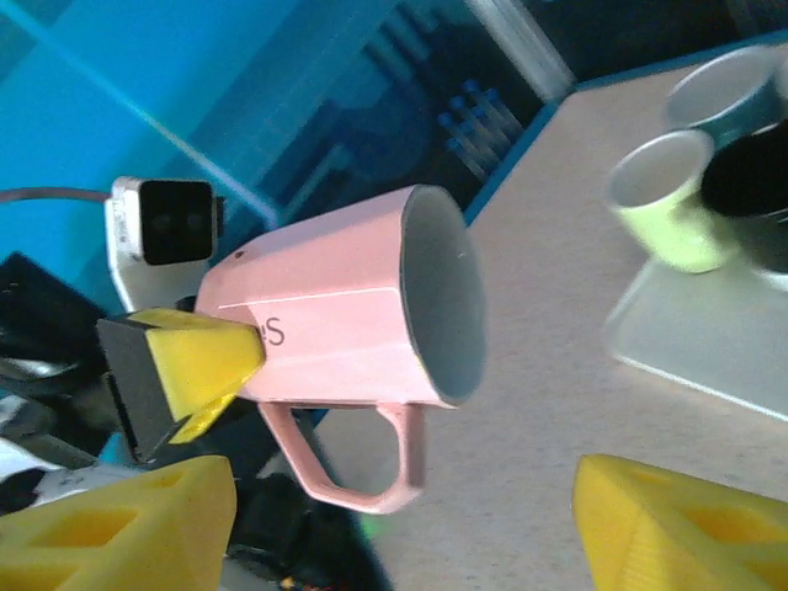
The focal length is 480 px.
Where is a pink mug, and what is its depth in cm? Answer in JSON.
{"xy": [362, 296], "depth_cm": 15.2}
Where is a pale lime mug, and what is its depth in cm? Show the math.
Location: (655, 184)
Edge pixels: (652, 139), (683, 271)
Size in pixels = sqrt((683 - 652)^2 + (271 - 139)^2) = 136 px
True size ≈ 11.6 cm
Distance = focal length * true size / size in pixels = 480 * 11.6 / 136 = 40.9 cm
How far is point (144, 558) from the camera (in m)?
0.063
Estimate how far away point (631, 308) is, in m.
0.452
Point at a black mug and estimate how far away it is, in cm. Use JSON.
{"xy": [745, 179], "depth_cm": 34.5}
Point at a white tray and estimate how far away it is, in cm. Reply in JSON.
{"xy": [709, 331], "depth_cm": 38.2}
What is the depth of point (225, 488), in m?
0.090
